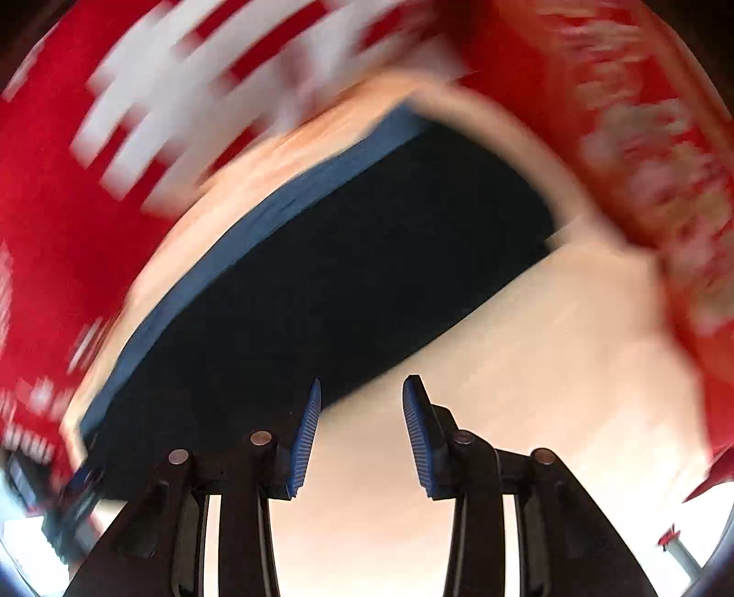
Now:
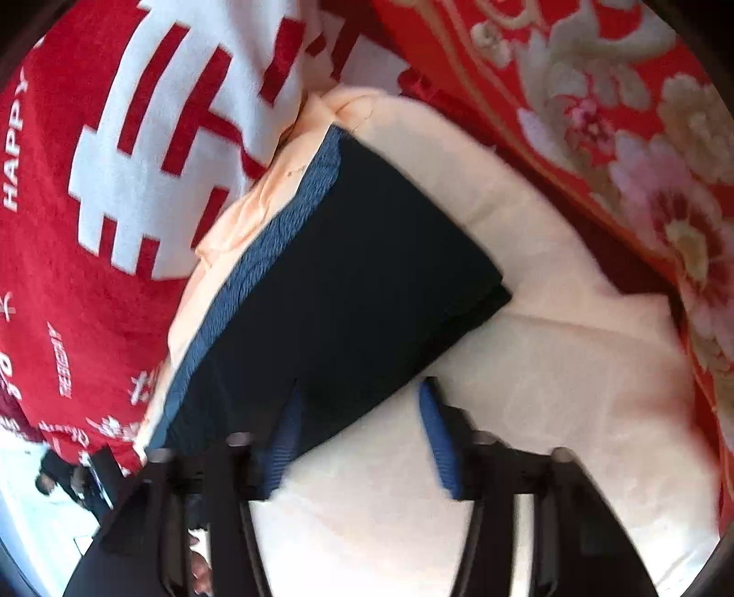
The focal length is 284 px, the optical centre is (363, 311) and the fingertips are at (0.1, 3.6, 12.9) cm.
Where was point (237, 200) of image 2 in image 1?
[275, 137]
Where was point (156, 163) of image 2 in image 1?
[209, 76]
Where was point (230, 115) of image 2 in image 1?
[312, 51]
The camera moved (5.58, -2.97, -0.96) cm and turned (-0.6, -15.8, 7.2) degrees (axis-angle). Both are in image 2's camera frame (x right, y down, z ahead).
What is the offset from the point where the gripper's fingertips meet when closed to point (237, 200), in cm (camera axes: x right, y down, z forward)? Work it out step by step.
Same point in image 1: (275, 137)
Lens distortion: too large to triangulate
Depth by eye ≈ 23.5 cm
Right of the camera ≈ -11.9 cm
Down from the camera ≈ -10.5 cm
From the fingertips = (right, down, depth) - fingertips = (-11.9, -10.5, 23.5) - (0.1, 3.6, 12.9) = (-12.0, -14.1, 10.6) cm
Between the fingers? no
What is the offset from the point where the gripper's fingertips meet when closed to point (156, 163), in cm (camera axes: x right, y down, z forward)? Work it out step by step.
Same point in image 1: (209, 76)
Lens distortion: too large to triangulate
Depth by eye ≈ 17.0 cm
Right of the camera ≈ -17.9 cm
Down from the camera ≈ -12.8 cm
From the fingertips = (right, down, depth) - fingertips = (-17.9, -12.8, 17.0) - (0.1, 3.6, 12.9) = (-18.0, -16.4, 4.1) cm
Between the fingers? no
